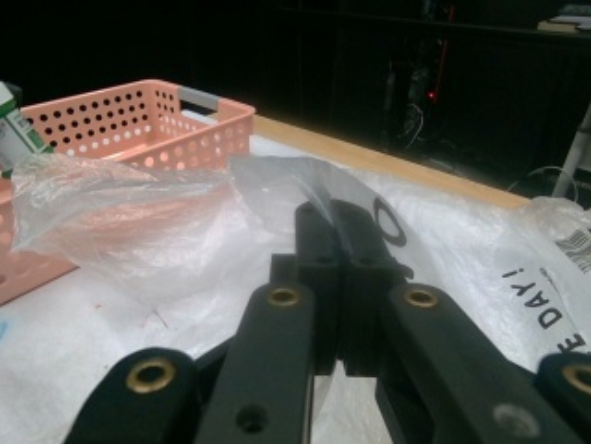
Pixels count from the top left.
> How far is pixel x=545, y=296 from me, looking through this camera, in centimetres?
25.9 centimetres
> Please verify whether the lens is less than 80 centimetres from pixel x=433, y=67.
Nope
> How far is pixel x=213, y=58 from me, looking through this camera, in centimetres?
147.7 centimetres
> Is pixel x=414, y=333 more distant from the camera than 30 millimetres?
Yep
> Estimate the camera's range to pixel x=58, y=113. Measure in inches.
18.3 inches
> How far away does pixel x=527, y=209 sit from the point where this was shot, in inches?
12.6 inches
